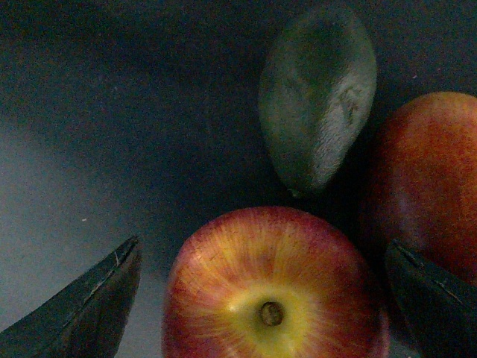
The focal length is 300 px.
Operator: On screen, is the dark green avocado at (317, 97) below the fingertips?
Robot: No.
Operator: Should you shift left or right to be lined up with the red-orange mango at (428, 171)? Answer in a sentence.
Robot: In the photo, the red-orange mango at (428, 171) is found to the right of the gripper.
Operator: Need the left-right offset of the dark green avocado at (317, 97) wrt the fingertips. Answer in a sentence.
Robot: The lateral shift required before the jaws line up with the dark green avocado at (317, 97) is 2.5 cm to the right.
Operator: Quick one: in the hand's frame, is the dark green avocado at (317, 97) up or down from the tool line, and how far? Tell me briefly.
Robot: Move the gripper 3.9 cm up.
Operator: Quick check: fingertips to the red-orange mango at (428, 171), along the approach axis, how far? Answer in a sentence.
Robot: To be level with the red-orange mango at (428, 171), the gripper must still advance 2.7 cm.
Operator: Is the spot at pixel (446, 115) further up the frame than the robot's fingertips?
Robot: Yes.
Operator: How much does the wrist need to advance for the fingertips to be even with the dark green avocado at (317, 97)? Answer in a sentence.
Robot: Projected onto the approach axis, the distance from the fingertips to the dark green avocado at (317, 97) comes to 4.9 cm.
